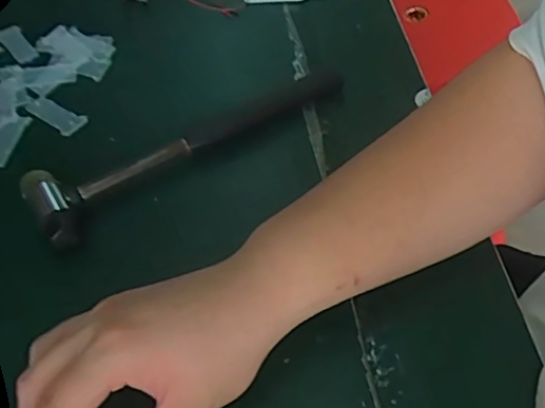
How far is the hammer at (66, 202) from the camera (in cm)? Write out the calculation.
Edges: (22, 194), (343, 83)
Actual size across the view ≈ 24.1 cm
Apparent size = √((343 - 22)² + (194 - 83)²) = 340 px
Focal length ≈ 590 px
Distance from the camera = focal length · actual size / apparent size = 590 · 24.1 / 340 = 41.8 cm
